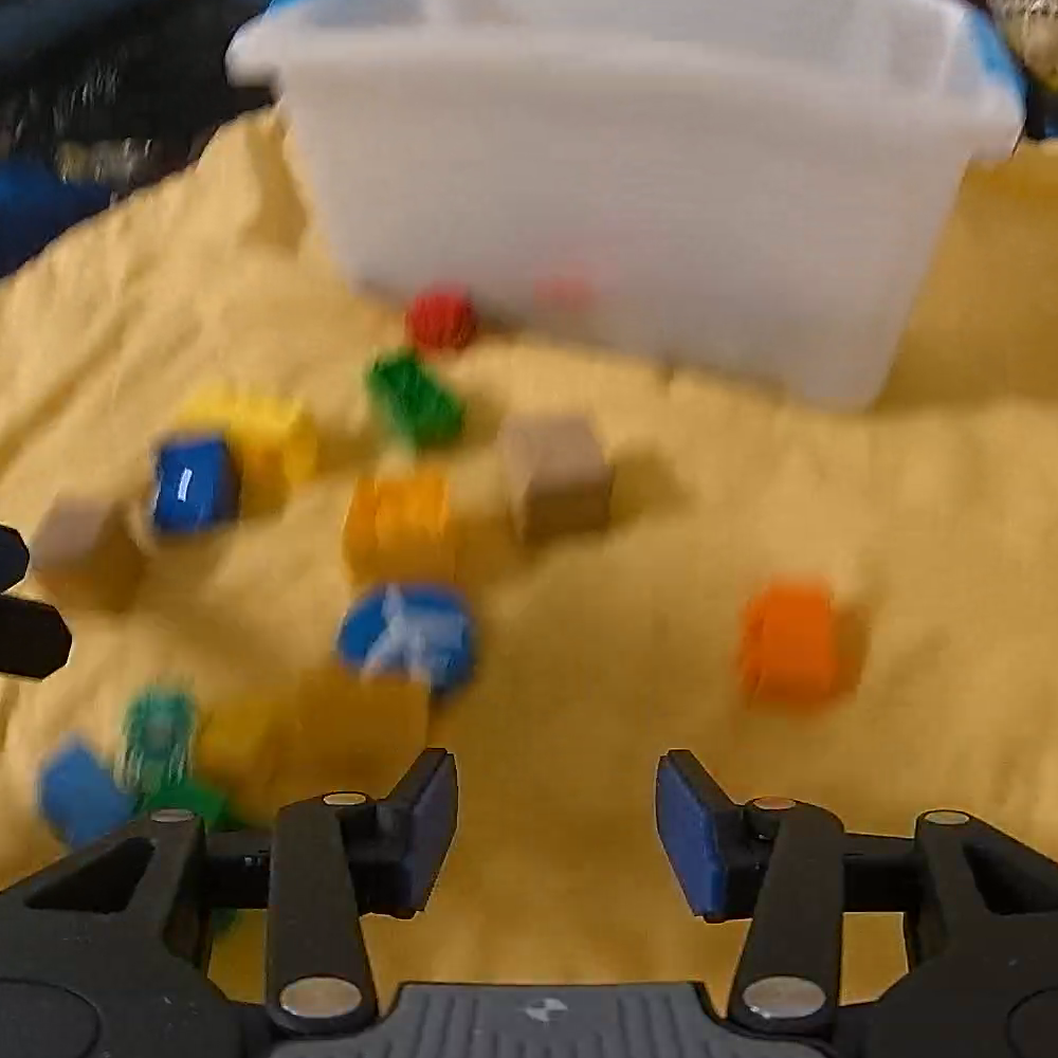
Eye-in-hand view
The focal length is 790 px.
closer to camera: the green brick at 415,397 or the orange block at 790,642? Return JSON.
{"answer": "orange block"}
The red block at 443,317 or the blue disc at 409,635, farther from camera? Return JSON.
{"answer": "red block"}
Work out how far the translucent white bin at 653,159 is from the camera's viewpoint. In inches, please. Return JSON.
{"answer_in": 8.7}
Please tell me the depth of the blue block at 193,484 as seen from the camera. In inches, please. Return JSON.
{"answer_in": 9.8}
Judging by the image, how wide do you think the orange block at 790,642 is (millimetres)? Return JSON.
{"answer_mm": 27}
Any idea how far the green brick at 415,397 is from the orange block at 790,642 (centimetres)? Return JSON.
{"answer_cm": 15.2}
